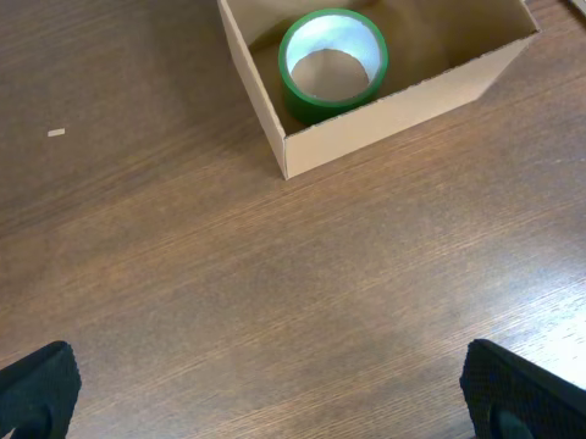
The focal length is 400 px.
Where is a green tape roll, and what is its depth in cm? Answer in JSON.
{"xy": [336, 29], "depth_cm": 34.7}
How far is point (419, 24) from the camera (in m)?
0.380
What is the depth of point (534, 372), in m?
0.075
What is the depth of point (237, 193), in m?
0.364
